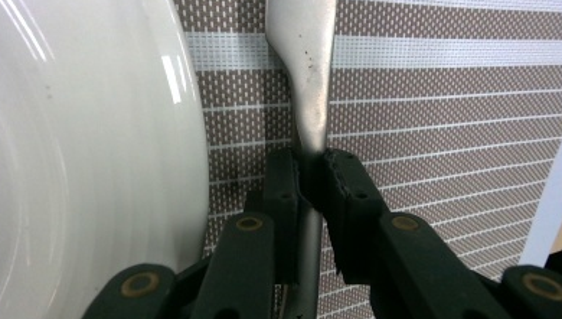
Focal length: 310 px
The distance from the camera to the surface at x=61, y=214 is 69 mm.
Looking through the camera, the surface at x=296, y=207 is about 71 mm away.
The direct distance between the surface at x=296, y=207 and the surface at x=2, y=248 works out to 71 mm.
